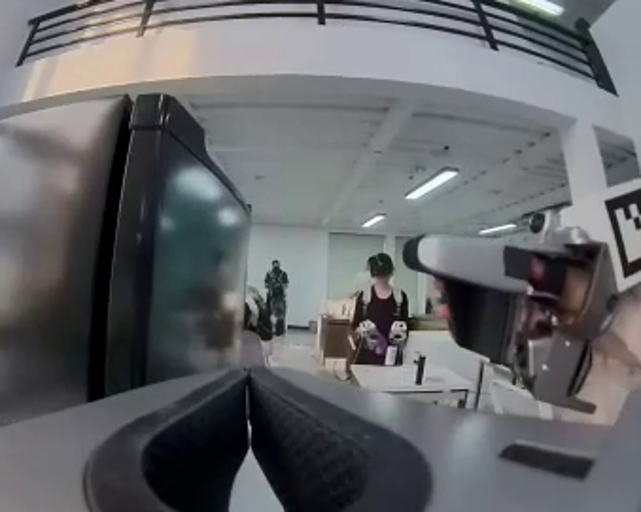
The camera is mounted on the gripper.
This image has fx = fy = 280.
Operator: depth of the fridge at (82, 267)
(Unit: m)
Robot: ~0.15 metres.
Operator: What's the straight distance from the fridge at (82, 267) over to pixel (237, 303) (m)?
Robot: ~0.30 metres.
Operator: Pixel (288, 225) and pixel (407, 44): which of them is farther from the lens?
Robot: Pixel (288, 225).
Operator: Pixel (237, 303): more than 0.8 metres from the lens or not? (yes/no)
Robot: No.
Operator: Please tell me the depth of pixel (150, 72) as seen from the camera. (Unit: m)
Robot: ~1.50 metres.
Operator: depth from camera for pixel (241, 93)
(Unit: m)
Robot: ~2.15 metres.
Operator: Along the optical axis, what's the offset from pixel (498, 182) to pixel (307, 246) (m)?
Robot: ~1.79 metres.
